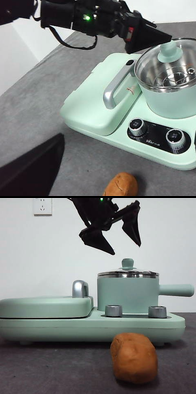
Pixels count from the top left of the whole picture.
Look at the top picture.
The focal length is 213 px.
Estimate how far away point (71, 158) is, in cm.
52.3
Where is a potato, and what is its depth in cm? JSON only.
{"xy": [119, 189], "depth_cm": 37.9}
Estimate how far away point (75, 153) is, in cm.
53.1
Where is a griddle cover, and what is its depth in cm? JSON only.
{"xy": [94, 105], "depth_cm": 50.0}
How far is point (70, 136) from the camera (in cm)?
57.9
